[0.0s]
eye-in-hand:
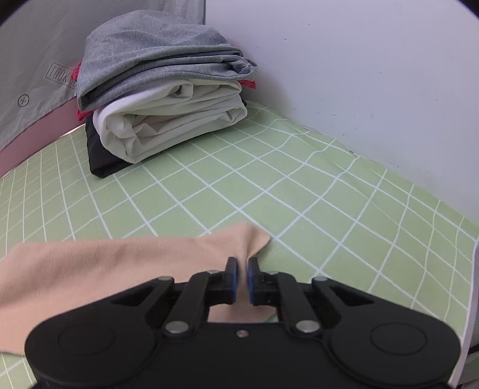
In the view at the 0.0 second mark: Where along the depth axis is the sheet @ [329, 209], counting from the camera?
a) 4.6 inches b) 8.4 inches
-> b
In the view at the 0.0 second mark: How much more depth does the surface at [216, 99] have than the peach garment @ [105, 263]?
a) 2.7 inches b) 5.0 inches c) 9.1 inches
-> b
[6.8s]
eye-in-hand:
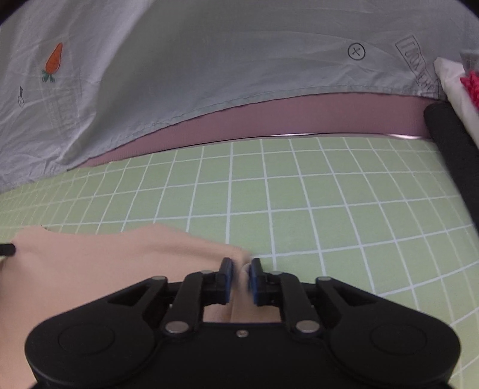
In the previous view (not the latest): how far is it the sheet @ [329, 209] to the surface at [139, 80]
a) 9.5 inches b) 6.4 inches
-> a
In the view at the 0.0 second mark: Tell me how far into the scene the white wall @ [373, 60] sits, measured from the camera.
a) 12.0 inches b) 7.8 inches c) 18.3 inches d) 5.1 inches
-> b
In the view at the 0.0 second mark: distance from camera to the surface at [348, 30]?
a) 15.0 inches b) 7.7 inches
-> b
